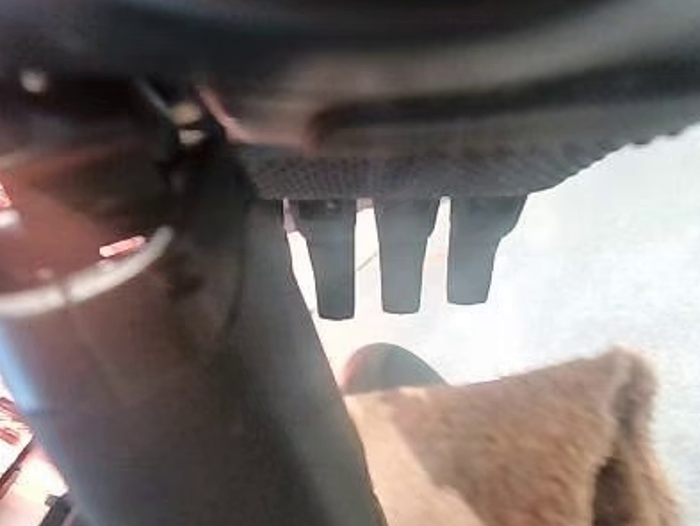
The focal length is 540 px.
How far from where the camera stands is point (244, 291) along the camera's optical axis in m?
0.063

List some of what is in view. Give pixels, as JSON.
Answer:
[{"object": "cloth", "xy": [537, 509]}]

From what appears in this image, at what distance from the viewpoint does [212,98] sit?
0.059 meters

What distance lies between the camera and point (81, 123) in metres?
0.055

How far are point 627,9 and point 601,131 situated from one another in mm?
15

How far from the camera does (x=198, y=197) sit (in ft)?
0.195

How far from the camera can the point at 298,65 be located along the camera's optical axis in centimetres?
5.5

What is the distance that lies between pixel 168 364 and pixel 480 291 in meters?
0.086

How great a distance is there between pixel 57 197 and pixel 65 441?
0.028 metres

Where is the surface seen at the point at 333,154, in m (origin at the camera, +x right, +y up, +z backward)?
(-0.002, 0.012, -0.065)

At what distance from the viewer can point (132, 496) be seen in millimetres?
65

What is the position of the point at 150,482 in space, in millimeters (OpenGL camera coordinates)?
(-25, -27, -64)

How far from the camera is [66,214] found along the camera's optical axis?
0.056 meters

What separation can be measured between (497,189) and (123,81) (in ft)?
0.157

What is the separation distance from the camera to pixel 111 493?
6.4 centimetres
